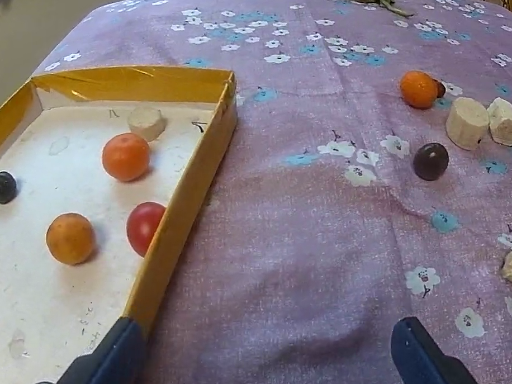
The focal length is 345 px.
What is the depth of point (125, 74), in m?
0.27
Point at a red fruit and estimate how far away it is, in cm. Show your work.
Position in the image: (146, 227)
Edge pixels: (131, 248), (152, 202)
Span in pixels = √((152 − 131)² + (248 − 202)²) = 51 px
Real span ≈ 2.9 cm
Distance from the camera = focal length × real span ÷ span in pixels = 345 × 2.9 ÷ 51 = 19.6 cm
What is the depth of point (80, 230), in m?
0.18
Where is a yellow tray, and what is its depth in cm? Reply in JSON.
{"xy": [182, 199], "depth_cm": 18.3}
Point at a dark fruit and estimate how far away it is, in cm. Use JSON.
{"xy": [1, 188], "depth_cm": 21.7}
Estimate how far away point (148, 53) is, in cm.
36.5
